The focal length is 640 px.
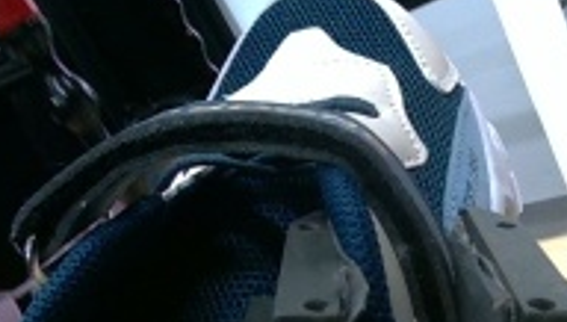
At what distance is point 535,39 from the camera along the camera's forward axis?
1838mm

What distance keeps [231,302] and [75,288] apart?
2.7cm

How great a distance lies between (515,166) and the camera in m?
1.756

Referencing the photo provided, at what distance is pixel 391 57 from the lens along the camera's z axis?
153 mm

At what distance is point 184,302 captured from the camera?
0.111 meters

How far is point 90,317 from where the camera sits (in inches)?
3.81

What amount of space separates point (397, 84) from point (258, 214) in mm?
53

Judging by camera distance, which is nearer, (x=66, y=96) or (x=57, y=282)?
(x=57, y=282)

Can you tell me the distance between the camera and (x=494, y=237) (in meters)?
0.089

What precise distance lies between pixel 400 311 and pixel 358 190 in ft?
0.060

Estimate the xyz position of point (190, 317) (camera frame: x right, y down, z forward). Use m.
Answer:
(-0.016, 0.027, 0.111)

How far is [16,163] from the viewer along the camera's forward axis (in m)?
1.492

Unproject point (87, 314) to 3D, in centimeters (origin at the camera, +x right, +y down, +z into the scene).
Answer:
(-2.9, 2.3, 9.6)

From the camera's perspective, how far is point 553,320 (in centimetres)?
6.9

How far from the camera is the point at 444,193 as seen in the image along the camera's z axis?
0.389 ft

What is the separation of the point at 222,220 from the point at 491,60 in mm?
1671

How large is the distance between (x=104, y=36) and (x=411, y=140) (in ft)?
5.246

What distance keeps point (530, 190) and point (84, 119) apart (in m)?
1.727

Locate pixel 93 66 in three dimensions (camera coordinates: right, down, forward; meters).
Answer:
(-0.448, -0.221, 1.613)
